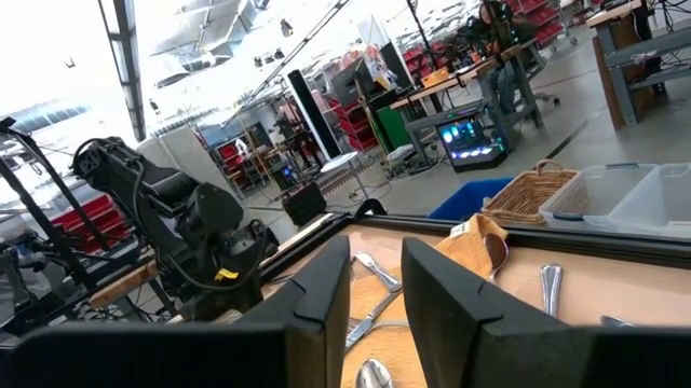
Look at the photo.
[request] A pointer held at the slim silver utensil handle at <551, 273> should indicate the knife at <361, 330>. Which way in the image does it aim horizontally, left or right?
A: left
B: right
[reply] A
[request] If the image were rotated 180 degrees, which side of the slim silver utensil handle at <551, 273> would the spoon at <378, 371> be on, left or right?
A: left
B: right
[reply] B
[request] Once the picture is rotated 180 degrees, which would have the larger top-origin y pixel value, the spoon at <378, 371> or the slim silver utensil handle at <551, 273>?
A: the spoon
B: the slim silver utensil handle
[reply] B
